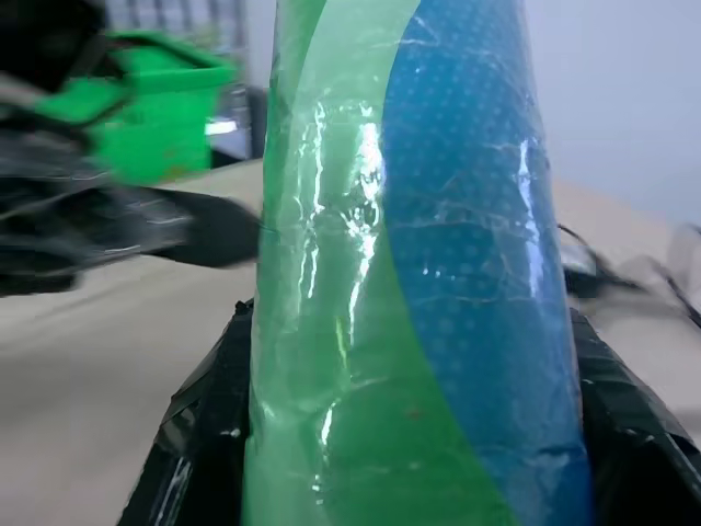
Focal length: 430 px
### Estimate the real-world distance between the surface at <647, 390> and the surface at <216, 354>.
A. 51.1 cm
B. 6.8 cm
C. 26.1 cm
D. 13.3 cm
B

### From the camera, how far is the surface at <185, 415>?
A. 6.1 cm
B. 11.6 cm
A

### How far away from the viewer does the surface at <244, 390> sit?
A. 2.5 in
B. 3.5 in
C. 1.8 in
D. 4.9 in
A

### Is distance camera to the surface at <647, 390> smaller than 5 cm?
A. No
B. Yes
A

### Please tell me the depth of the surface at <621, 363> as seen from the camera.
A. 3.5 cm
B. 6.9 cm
B

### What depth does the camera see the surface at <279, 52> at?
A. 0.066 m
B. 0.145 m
A

